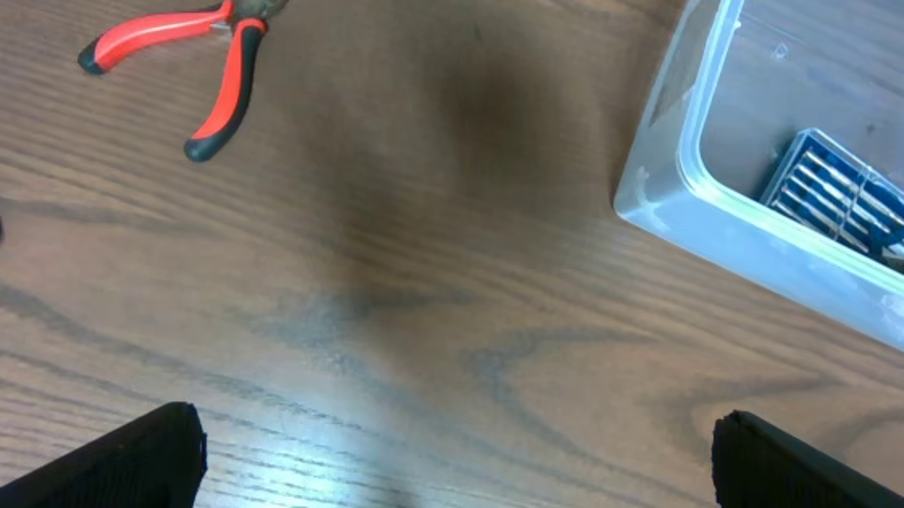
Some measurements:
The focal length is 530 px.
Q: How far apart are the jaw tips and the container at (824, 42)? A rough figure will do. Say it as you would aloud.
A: fifteen inches
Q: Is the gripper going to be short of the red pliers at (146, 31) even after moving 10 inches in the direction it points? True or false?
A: false
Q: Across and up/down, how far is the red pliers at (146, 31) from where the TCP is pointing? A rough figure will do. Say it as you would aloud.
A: six inches left, two inches up
